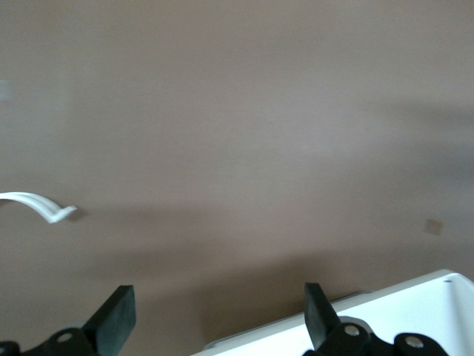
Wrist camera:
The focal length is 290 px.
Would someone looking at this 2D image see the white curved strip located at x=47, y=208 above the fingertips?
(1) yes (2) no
(1) yes
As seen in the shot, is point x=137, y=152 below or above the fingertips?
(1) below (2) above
(2) above
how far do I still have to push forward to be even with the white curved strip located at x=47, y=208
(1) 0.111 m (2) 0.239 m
(2) 0.239 m
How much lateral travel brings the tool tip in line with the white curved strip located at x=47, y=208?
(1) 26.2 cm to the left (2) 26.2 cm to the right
(1) 26.2 cm to the left
